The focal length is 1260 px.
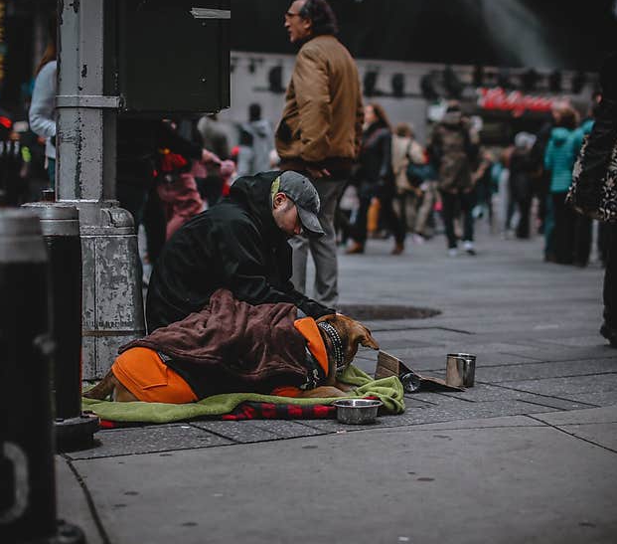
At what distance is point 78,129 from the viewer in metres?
5.86

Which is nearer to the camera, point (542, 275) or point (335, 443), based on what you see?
point (335, 443)

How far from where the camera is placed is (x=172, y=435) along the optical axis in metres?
4.81

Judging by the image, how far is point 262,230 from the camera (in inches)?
217

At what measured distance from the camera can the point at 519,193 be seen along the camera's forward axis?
73.9 ft

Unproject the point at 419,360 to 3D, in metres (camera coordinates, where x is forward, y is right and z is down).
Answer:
(6.87, 0.61, 0.48)

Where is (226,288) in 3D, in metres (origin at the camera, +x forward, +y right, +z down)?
(5.40, -0.35, 0.07)

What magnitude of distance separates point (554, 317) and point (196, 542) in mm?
6215

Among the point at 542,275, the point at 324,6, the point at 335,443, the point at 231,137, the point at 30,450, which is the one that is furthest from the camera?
the point at 231,137

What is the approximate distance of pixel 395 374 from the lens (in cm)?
582

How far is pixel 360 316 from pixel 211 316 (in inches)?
156

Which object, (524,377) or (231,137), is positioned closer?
(524,377)

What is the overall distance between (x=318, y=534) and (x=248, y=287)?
2014 mm

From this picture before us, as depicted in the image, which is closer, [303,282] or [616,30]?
[303,282]

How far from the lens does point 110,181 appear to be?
19.9 feet

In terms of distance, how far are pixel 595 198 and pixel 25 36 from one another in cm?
2653

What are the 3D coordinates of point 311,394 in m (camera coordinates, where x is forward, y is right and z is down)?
(5.39, 0.01, 0.52)

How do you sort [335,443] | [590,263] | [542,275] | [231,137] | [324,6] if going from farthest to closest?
[231,137]
[590,263]
[542,275]
[324,6]
[335,443]

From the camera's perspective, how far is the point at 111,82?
5.93m

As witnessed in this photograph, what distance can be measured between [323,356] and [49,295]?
261 cm

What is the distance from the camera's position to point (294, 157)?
800cm

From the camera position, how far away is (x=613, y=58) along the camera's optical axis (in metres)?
7.48

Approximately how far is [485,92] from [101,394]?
4084 cm
